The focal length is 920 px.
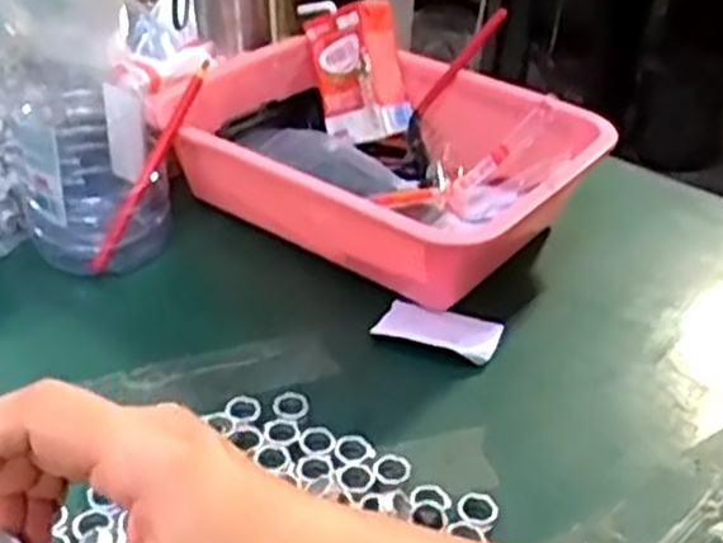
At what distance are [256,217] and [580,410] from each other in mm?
266

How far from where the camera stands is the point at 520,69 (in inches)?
72.05

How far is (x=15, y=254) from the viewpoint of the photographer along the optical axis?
64.8cm

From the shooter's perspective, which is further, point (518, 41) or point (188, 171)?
point (518, 41)

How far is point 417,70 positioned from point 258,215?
0.619ft

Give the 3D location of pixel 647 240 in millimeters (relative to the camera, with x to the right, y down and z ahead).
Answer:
(211, -23, 684)

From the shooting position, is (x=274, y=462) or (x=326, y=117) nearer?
(x=274, y=462)

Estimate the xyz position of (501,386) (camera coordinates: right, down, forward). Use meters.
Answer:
(0.085, 0.070, 0.561)

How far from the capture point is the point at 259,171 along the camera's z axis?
0.615 meters

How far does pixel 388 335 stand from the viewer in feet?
1.872

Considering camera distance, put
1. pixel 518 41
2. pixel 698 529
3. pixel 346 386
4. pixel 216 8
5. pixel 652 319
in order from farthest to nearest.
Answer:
1. pixel 518 41
2. pixel 216 8
3. pixel 652 319
4. pixel 346 386
5. pixel 698 529

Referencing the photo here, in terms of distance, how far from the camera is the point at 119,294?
619 mm

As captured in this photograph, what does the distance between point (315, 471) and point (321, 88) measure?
0.368 meters

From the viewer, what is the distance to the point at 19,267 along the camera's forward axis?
2.101 feet

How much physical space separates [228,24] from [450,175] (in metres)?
0.242

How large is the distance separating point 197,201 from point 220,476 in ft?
1.470

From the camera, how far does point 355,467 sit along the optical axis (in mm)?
487

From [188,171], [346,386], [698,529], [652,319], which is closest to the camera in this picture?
[698,529]

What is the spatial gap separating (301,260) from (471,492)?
0.242 metres

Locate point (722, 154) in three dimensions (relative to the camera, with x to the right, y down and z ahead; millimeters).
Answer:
(904, -294, 2326)

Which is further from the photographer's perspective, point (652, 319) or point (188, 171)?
point (188, 171)

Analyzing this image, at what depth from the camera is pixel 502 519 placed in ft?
1.515

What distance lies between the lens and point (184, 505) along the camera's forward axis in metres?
0.256
